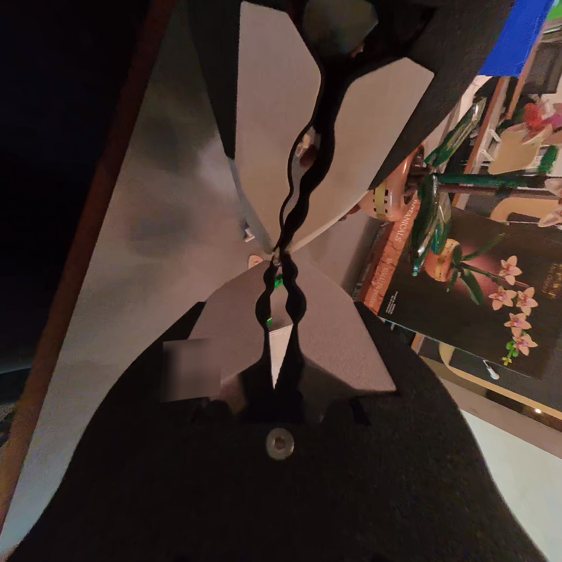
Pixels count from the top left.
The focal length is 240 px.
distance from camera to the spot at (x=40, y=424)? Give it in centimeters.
11.0 centimetres
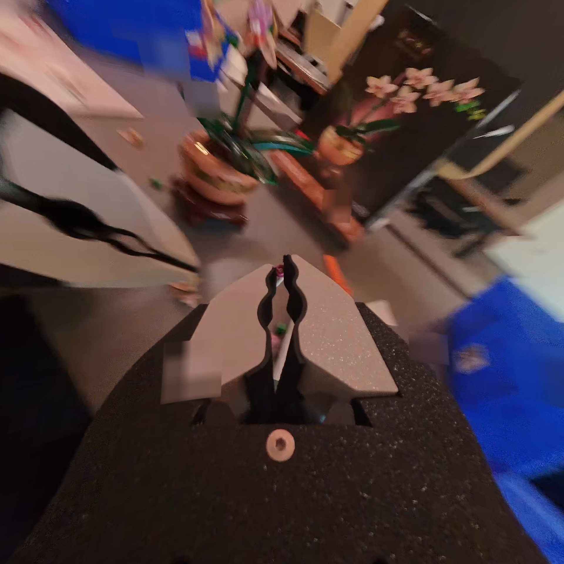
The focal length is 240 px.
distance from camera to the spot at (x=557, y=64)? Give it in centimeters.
29.9 centimetres
